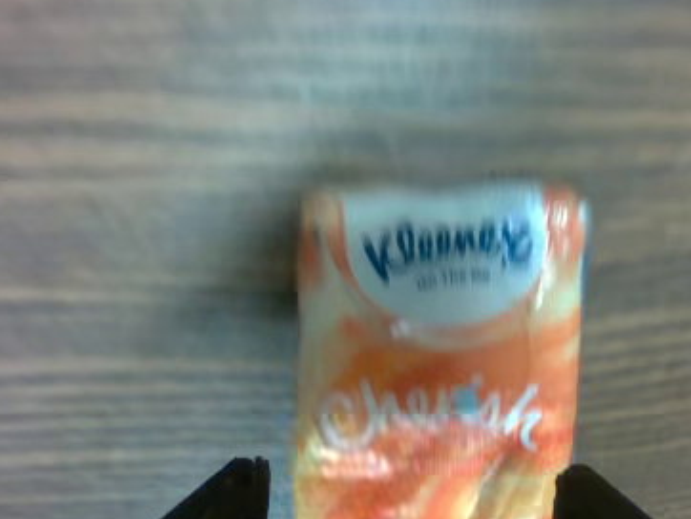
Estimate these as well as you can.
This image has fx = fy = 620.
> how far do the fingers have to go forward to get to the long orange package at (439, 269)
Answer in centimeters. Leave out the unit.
2.7
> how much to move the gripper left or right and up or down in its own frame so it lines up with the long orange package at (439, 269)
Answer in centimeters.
0.4 right and 2.5 up
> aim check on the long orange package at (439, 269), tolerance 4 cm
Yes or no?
Yes.
